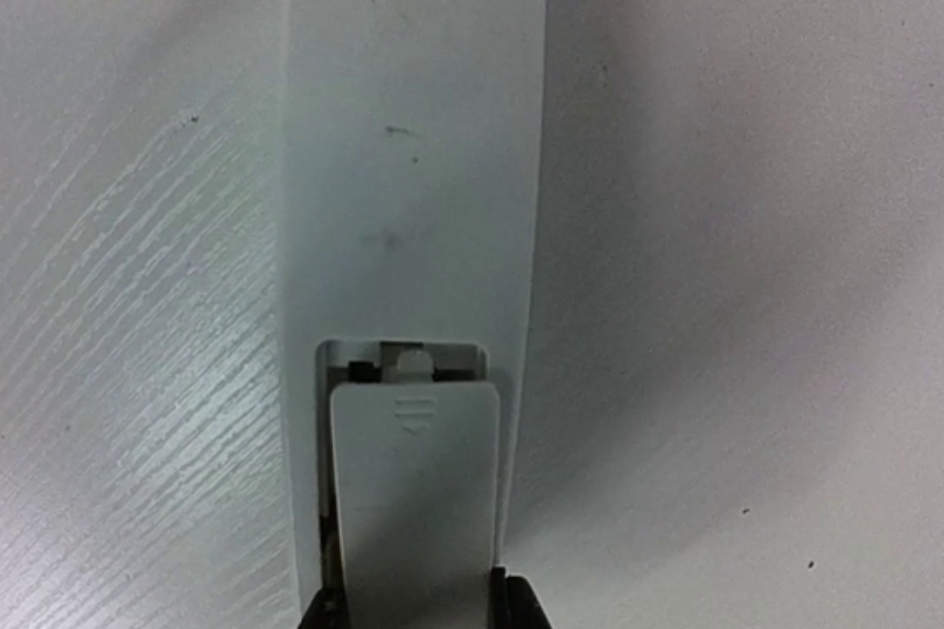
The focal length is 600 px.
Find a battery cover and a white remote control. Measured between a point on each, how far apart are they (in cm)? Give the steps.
Battery cover: pixel (413, 499), depth ≈ 8.7 cm
White remote control: pixel (413, 115), depth ≈ 7.5 cm
Difference across the image ≈ 5.3 cm
Depth difference = 8.7 - 7.5 = 1.2 cm
Total distance = √(difference across the image² + depth difference²) = √(5.3² + 1.2²) = 5.4 cm
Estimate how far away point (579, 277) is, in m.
0.102
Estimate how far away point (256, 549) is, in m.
0.114
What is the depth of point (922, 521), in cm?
12.2
